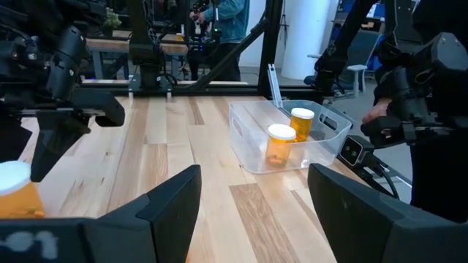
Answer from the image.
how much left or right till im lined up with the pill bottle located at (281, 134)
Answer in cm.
6.4 cm right
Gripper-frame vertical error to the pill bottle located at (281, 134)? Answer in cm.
7.6 cm down
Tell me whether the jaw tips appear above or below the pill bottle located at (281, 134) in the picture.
below
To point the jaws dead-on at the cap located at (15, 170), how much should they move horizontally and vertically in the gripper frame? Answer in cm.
24.2 cm left, 6.5 cm down
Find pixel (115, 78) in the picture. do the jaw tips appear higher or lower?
lower
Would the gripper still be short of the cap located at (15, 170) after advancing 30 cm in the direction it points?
no
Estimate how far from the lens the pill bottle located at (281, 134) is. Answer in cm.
38.5 cm
